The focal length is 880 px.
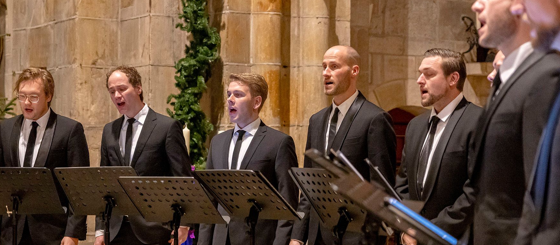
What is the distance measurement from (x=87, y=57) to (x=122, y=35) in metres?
0.38

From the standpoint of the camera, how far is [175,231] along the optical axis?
14.4 feet

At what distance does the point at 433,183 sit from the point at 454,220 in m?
0.27

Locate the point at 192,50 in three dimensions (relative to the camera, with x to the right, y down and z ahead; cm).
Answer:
(-74, -61, 742)

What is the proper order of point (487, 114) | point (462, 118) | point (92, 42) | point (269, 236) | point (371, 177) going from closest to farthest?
point (487, 114) → point (371, 177) → point (462, 118) → point (269, 236) → point (92, 42)

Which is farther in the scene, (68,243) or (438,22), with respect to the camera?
(438,22)

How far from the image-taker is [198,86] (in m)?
7.34

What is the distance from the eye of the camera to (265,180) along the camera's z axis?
13.4ft

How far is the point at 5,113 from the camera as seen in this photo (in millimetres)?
7645

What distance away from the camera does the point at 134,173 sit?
442 centimetres

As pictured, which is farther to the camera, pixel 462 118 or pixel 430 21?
pixel 430 21

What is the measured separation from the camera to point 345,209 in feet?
13.3

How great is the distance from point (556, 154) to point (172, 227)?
103 inches

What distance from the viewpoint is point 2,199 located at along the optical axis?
4669mm

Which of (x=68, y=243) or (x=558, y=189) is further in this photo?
(x=68, y=243)

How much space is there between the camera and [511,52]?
2.83m

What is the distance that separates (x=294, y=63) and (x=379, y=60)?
1.39 meters

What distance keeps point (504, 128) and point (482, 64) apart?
250 inches

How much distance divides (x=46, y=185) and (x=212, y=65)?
120 inches

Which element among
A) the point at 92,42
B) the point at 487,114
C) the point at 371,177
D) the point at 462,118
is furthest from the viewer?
the point at 92,42

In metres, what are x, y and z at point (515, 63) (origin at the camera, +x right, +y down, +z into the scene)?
(0.73, -0.18, 2.78)

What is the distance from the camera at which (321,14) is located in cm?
751

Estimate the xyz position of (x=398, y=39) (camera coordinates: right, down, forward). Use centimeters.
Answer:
(117, -82, 877)
